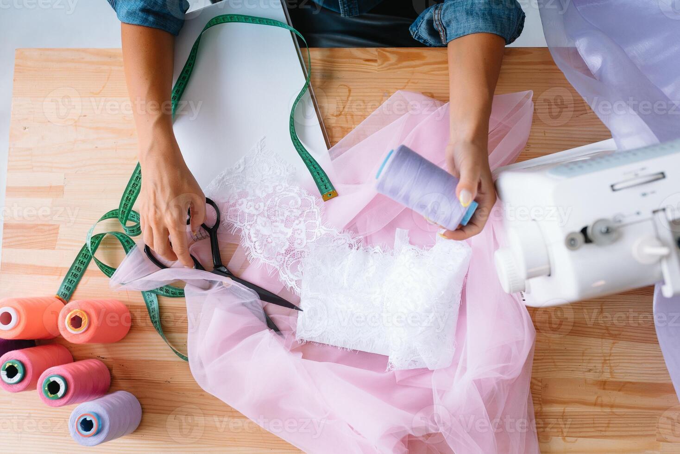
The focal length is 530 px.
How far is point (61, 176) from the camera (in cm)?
68.5
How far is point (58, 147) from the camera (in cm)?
68.9
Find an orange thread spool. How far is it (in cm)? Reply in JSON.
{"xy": [94, 321], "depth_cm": 60.0}
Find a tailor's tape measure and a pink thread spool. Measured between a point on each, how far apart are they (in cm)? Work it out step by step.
Tailor's tape measure: pixel (136, 186), depth ≈ 67.1 cm
Pink thread spool: pixel (74, 382), depth ≈ 58.5 cm
Difference across the image ≈ 22.9 cm
Depth difference = 67.1 - 58.5 = 8.6 cm
Straight-line distance = sqrt(difference across the image^2 + depth difference^2) = sqrt(22.9^2 + 8.6^2) = 24.5 cm
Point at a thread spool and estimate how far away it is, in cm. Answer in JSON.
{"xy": [423, 188], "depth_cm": 49.7}
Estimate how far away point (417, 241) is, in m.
0.637
